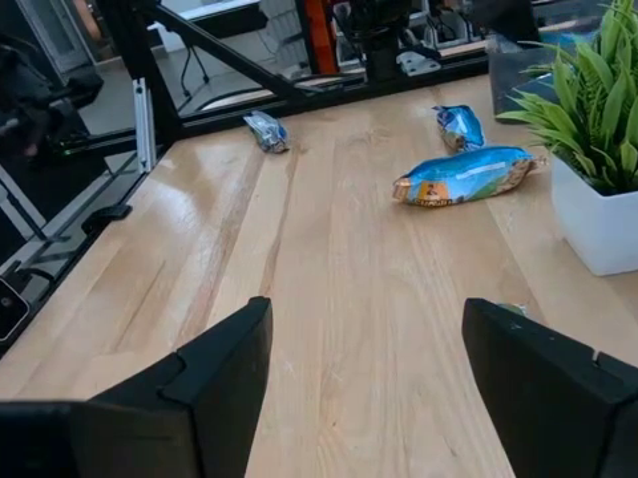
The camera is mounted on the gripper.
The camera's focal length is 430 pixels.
proximity winner the point at [585, 270] vs the point at [517, 406] - The point at [517, 406].
viewer distance to the point at [235, 125] - 0.704 metres.
the point at [437, 32] or the point at [270, 120] nearer camera - The point at [270, 120].
